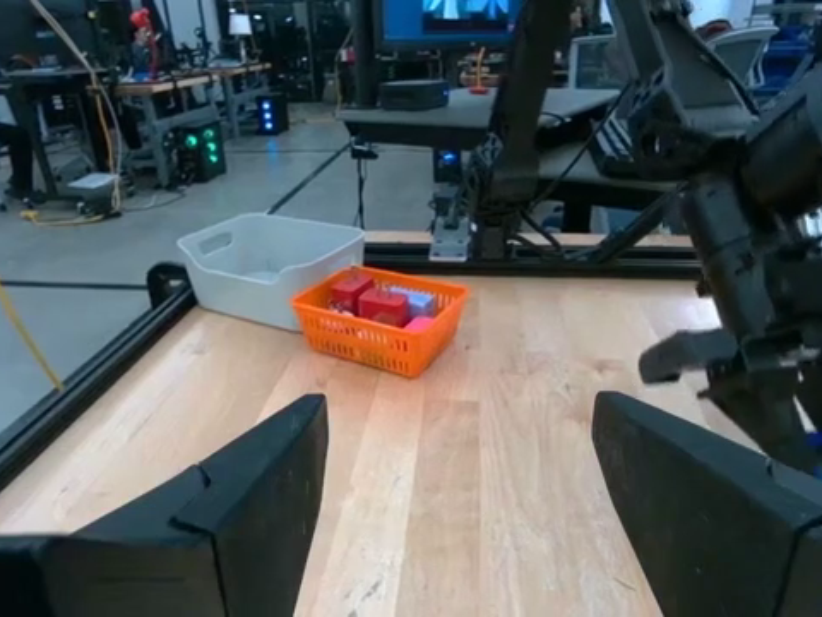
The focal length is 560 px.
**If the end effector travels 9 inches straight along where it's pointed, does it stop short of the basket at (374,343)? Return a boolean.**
true

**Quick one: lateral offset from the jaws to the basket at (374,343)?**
1.7 inches left

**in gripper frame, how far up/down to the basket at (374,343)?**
5.8 inches down

